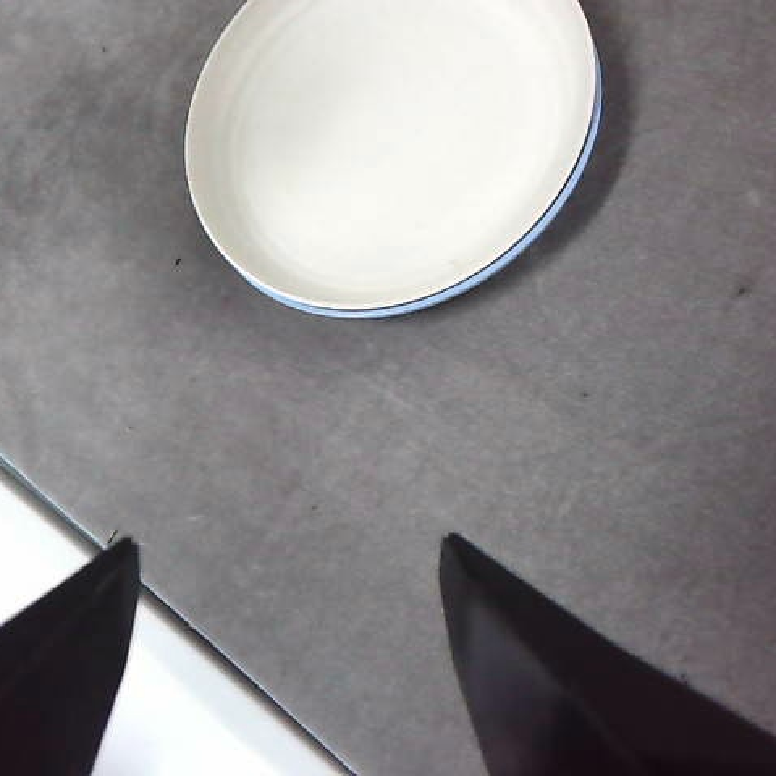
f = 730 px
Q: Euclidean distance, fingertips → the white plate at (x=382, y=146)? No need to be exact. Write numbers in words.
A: Thirty centimetres
